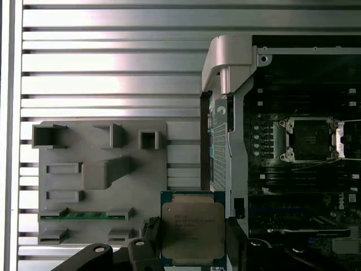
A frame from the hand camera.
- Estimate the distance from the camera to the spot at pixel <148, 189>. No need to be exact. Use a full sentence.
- The range from the camera to the spot at pixel <148, 189> is 15 inches.
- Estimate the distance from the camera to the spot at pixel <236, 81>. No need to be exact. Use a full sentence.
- The range from the camera to the spot at pixel <236, 81> is 9 inches.
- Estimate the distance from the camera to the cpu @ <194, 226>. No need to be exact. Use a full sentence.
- The range from the camera to the cpu @ <194, 226> is 6 inches.
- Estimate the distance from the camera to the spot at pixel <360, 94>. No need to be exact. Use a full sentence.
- The range from the camera to the spot at pixel <360, 94> is 14 inches.
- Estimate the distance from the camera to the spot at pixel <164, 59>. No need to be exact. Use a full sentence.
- The range from the camera to the spot at pixel <164, 59> is 15 inches.
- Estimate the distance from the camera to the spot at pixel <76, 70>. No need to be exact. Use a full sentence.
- The range from the camera to the spot at pixel <76, 70> is 15 inches.
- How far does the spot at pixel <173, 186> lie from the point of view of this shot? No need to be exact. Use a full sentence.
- The camera is separated from the spot at pixel <173, 186> by 15 inches.
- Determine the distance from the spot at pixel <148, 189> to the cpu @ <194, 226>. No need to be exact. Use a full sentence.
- A straight line from the spot at pixel <148, 189> to the cpu @ <194, 226> would be 9 inches long.
